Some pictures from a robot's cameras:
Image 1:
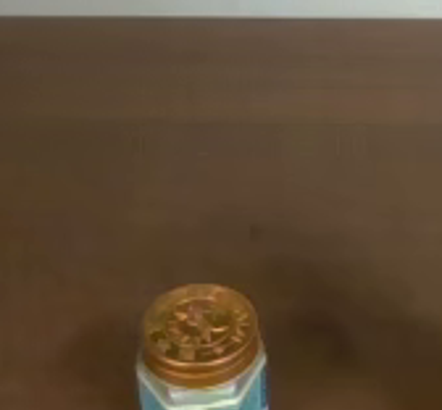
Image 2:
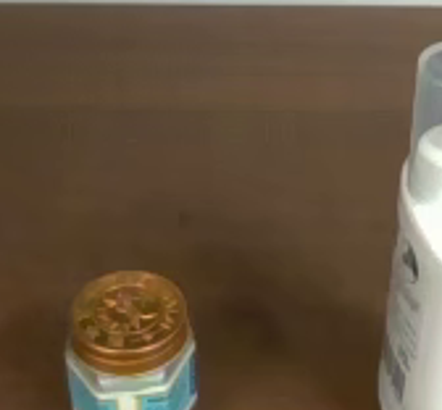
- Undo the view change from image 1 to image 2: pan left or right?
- Left.
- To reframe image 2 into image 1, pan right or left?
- Left.
